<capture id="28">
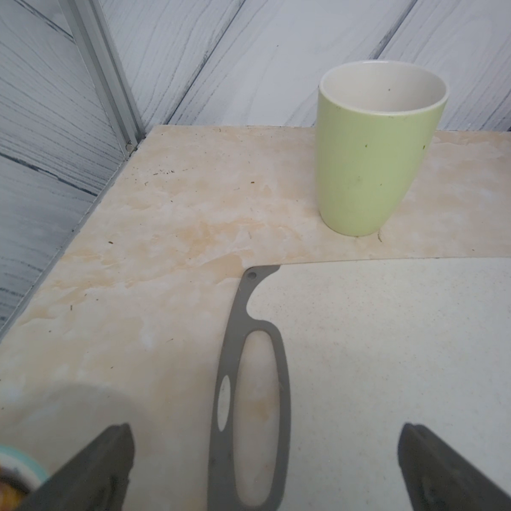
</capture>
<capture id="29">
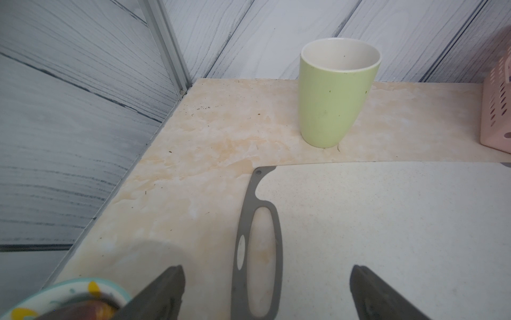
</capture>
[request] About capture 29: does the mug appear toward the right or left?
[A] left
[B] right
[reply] [B]
